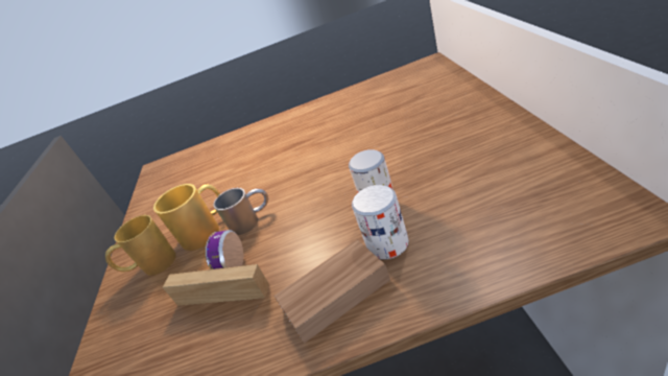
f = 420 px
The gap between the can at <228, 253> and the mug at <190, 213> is 0.085 m.
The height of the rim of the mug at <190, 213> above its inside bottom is 0.109 m.
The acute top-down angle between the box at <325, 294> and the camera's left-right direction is 31°.
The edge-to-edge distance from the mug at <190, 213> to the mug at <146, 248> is 0.013 m.
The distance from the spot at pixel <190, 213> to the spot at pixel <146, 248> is 0.107 m.
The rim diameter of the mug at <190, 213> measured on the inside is 0.085 m.
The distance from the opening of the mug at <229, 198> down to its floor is 0.069 m.
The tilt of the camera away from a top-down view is 55°.
